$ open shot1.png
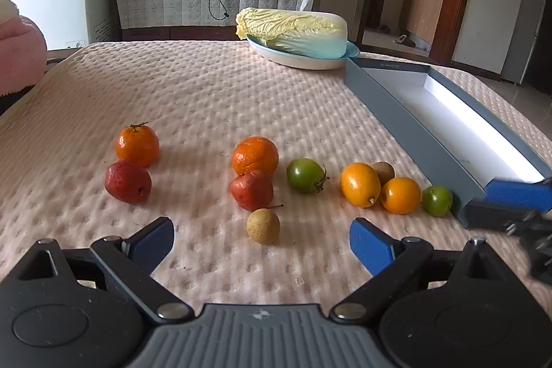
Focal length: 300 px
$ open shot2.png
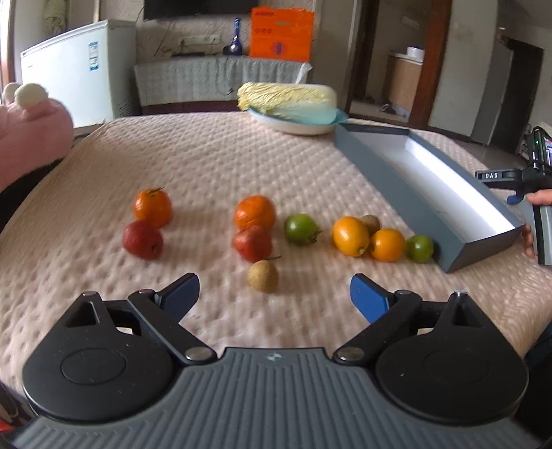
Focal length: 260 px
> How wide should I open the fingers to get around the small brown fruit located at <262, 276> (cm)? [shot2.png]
about 2.4 centimeters
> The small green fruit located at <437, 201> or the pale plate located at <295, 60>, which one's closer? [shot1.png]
the small green fruit
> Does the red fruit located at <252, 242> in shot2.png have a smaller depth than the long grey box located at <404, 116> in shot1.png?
yes
